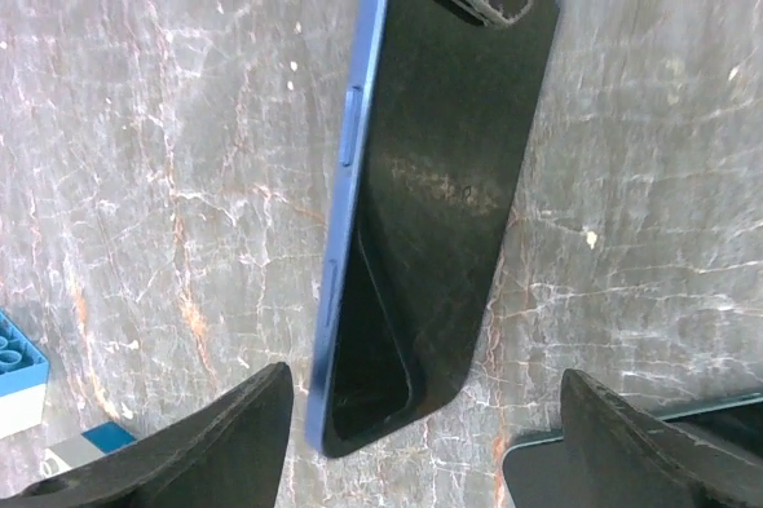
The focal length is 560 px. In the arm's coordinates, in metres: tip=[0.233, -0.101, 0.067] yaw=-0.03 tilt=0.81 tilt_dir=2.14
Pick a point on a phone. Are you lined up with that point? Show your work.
Phone: at (432, 148)
Spot straight below the gripper: (511, 331)
Offset right in the image ≈ -0.003 m
Offset up in the image ≈ 0.060 m
Image right, in the arm's axes = (cos(yaw), sin(yaw)) = (cos(-0.03), sin(-0.03)) = (1.000, -0.030)
Image up, in the arm's axes = (-sin(yaw), cos(yaw)) = (0.030, 1.000)
Move = offset right · image right + offset up · image up = -0.003 · (1.000, -0.030) + 0.060 · (0.030, 1.000) = (-0.001, 0.060) m
New position = tip + move = (0.233, -0.101) + (-0.001, 0.060) = (0.232, -0.041) m
Distance to move = √((-0.001)² + 0.060²) = 0.060 m
Lined up (within 0.02 m)? 0.060 ≥ 0.02, so no
